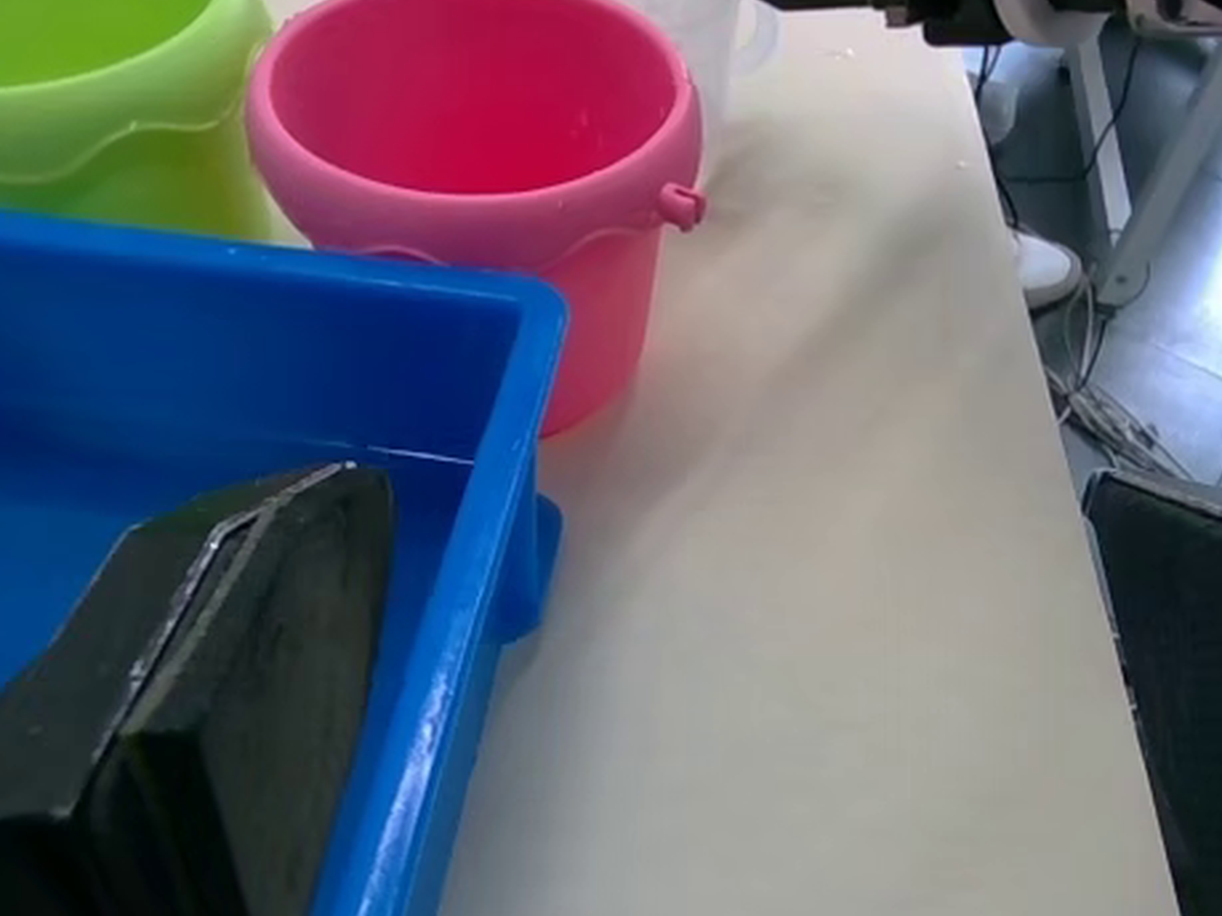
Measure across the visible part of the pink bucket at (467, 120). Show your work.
True size ≈ 11.4 cm
Edges: (325, 3), (654, 274)
Apparent size = √((654 − 325)² + (274 − 3)²) = 426 px
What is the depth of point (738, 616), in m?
0.289
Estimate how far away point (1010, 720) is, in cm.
27.9
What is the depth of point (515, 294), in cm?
23.8
